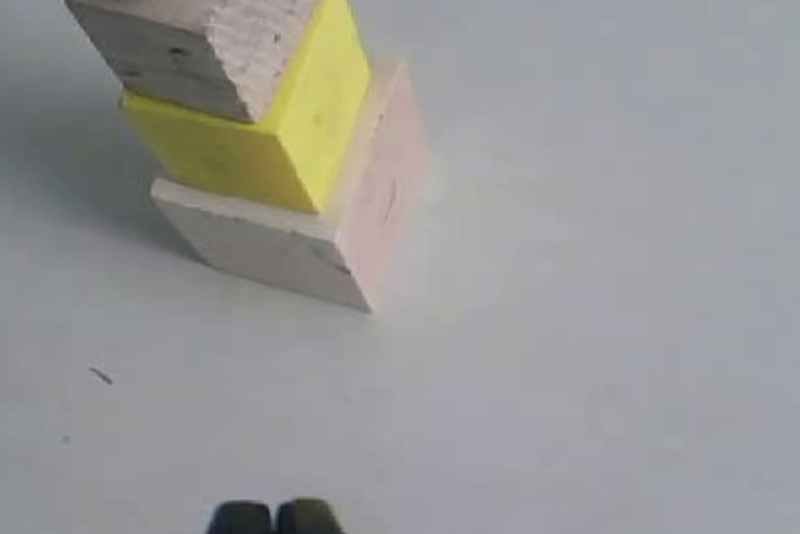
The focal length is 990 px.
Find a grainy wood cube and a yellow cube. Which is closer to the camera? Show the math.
Grainy wood cube: at (209, 43), depth ≈ 26.8 cm
Yellow cube: at (279, 159), depth ≈ 32.3 cm
Compare the depths: 26.8 < 32.3
Closer: grainy wood cube
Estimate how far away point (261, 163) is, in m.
0.332
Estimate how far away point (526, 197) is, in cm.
42.5
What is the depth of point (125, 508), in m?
0.429
